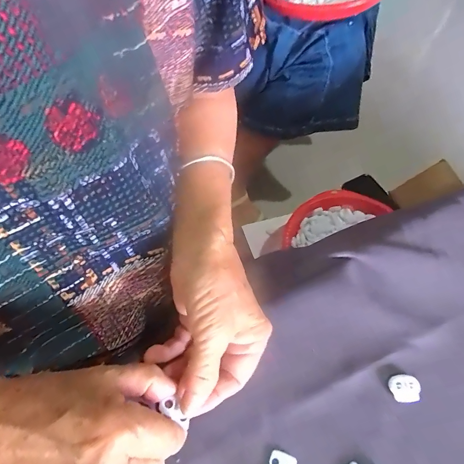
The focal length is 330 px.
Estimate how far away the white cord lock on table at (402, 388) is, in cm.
25.5
